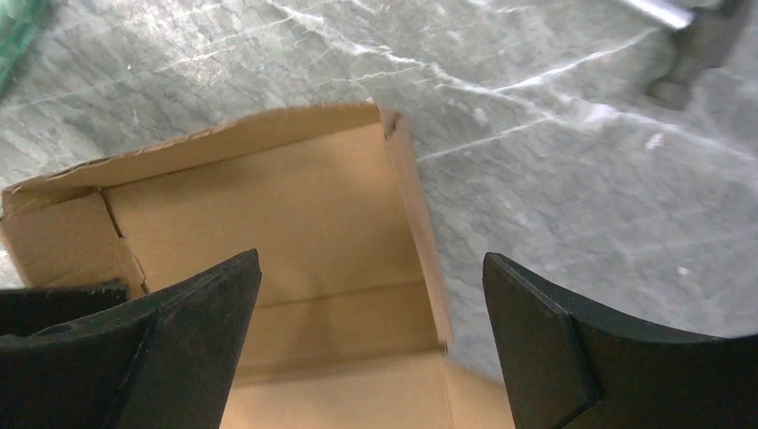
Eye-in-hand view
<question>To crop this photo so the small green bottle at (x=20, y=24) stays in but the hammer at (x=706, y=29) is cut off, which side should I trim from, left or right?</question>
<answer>Right</answer>
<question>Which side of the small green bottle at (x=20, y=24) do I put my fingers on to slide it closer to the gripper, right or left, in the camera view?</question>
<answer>Left</answer>
